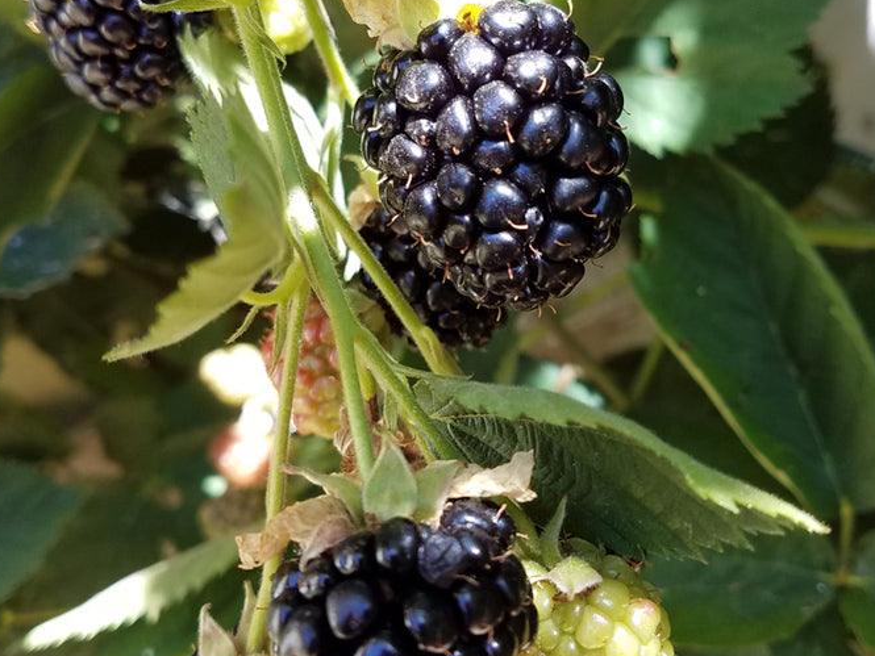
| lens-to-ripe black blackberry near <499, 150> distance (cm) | 13.2 |
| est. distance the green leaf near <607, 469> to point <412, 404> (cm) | 1.8 |
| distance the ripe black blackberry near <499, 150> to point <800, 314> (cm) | 6.9 |
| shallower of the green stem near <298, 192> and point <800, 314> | green stem near <298, 192> |
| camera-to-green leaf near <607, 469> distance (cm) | 13.6 |
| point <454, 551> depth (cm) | 12.2 |
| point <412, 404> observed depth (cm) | 13.4 |
